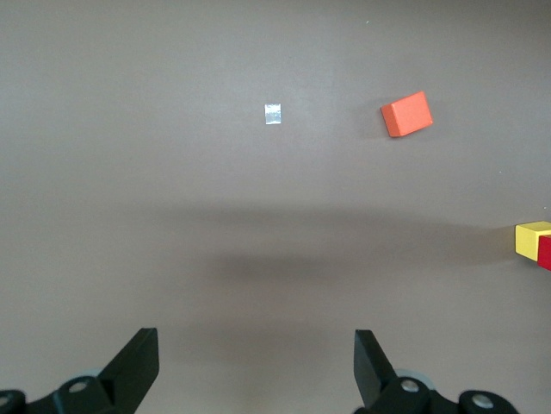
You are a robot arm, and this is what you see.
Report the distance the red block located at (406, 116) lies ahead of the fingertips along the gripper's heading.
Around 327 millimetres

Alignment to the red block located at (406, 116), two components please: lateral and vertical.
Right by 194 millimetres / up by 169 millimetres

